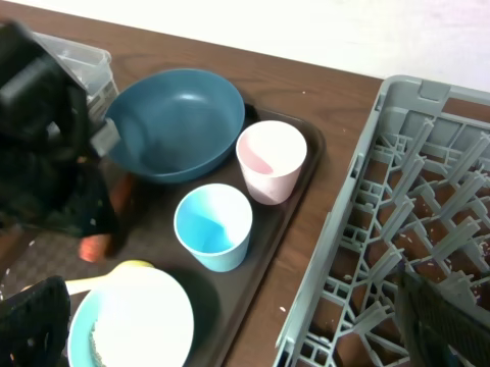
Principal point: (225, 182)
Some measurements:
<question>Assuming camera axes x right, y down, z forward, what's the position vector of the cup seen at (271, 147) with respect to the gripper fingertips, in centimetres?</question>
<answer>(5.3, -7.5, 29.3)</answer>
